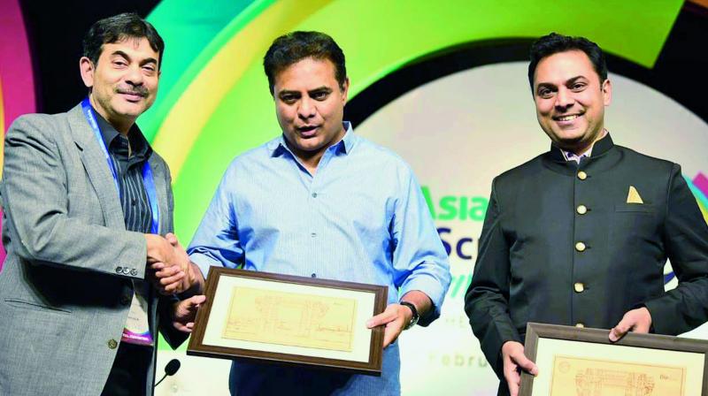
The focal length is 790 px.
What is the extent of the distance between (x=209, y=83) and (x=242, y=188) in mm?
1542

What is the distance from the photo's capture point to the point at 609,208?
2328 mm

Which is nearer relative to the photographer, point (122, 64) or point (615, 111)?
point (122, 64)

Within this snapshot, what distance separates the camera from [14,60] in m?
3.98

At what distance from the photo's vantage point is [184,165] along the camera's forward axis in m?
3.92

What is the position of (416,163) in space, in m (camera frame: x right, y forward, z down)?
(0.31, 3.96, -0.17)

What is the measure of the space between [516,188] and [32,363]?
4.88 ft

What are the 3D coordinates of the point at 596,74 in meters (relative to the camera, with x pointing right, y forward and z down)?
(0.75, 2.45, -0.38)

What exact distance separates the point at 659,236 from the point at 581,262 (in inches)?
9.5

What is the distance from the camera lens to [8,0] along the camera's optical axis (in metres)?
4.01

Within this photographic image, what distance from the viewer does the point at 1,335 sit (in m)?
2.11

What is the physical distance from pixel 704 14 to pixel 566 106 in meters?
1.96

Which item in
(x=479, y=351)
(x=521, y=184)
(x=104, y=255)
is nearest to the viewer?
(x=104, y=255)

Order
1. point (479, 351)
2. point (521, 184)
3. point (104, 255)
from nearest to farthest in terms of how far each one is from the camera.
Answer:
point (104, 255)
point (521, 184)
point (479, 351)

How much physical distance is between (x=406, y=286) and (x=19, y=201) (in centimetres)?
114

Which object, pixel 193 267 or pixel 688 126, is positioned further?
pixel 688 126

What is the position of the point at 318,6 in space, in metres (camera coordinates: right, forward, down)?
(-0.18, 3.98, -0.96)

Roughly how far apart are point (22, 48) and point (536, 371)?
3097mm

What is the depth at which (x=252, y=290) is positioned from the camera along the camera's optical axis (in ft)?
7.32

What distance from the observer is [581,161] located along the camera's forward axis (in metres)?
2.42

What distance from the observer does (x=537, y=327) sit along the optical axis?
2129 mm

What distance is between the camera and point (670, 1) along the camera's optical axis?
3920 mm

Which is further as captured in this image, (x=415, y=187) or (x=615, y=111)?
(x=615, y=111)
